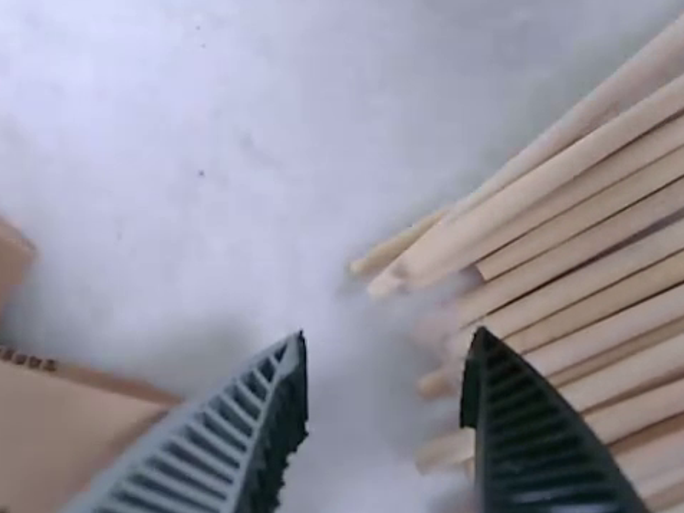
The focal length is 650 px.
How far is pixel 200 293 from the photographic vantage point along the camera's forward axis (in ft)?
0.580

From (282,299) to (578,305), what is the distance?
0.246 feet

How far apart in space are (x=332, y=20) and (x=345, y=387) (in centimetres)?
9.8

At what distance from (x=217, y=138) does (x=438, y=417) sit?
0.095 m

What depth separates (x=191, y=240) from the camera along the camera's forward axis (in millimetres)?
178

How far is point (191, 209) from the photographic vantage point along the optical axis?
0.178m

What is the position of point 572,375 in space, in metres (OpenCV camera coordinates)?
(0.056, 0.029, 0.159)

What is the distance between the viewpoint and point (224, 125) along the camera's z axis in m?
0.178

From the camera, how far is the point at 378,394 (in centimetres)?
16.9

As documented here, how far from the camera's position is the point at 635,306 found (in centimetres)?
15.6

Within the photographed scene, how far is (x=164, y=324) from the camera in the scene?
178 millimetres

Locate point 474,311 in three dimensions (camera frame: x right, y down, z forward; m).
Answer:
(0.034, 0.014, 0.165)

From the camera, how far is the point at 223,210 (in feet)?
0.581

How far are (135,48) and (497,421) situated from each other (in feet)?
0.472

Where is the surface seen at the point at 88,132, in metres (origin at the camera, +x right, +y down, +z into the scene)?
(-0.072, -0.035, 0.184)

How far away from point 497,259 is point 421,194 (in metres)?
0.026

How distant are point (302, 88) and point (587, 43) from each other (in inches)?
2.92

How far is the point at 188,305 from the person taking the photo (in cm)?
17.7
